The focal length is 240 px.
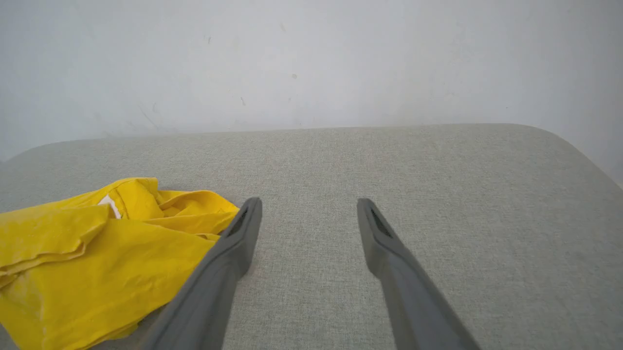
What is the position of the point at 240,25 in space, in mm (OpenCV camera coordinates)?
(-131, -307, 433)

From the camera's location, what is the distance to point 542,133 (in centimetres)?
36.3

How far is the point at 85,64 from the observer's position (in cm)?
51.7

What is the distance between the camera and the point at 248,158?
35.3 centimetres

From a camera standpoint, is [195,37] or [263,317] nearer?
[263,317]

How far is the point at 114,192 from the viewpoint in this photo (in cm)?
23.1

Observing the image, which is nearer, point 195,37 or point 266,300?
point 266,300

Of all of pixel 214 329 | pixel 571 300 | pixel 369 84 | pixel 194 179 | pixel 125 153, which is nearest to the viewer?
pixel 214 329

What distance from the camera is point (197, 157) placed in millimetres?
369

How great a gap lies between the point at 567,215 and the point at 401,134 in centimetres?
22.1

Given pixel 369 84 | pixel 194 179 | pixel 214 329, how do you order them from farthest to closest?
pixel 369 84 > pixel 194 179 > pixel 214 329

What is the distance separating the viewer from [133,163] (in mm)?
373

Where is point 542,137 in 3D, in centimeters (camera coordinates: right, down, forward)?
(34.9, -8.3, 34.9)

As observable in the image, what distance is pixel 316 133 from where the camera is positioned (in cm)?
40.4

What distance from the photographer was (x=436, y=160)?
31.1 centimetres

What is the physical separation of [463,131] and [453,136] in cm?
2.8

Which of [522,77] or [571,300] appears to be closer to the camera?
[571,300]

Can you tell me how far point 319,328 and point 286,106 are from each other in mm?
469

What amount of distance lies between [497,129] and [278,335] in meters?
0.427

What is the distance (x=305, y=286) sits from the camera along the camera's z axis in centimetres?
20.4

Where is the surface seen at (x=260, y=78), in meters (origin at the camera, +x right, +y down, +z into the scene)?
(-0.108, -0.240, 0.499)

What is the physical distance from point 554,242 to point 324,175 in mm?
238

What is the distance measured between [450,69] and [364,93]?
0.163 meters
